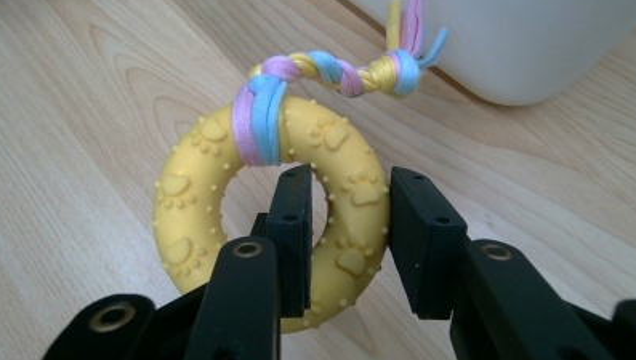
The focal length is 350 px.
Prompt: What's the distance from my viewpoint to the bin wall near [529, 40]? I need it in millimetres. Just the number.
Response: 137

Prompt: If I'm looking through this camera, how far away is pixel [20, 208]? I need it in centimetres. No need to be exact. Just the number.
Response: 18

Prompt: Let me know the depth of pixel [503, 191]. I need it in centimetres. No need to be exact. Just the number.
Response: 17

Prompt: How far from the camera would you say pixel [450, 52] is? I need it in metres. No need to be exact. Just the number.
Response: 0.17

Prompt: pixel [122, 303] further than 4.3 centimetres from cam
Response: Yes

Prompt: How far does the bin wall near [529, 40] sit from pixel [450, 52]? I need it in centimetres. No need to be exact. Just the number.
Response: 4

